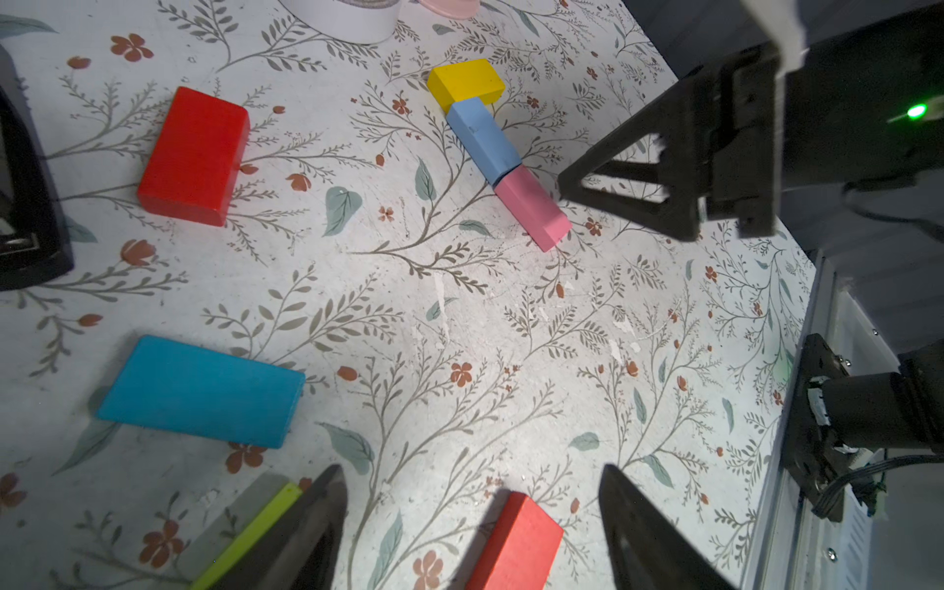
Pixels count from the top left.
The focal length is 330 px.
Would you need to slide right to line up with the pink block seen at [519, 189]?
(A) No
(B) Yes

B

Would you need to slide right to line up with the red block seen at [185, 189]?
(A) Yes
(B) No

B

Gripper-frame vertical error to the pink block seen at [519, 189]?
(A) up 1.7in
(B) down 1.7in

A

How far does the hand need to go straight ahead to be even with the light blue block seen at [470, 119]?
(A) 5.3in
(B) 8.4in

B

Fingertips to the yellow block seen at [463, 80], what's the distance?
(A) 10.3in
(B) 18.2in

A

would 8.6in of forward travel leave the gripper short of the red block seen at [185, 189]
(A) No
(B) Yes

A

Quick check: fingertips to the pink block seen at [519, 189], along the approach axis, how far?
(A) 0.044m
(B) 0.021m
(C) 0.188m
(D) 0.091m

C

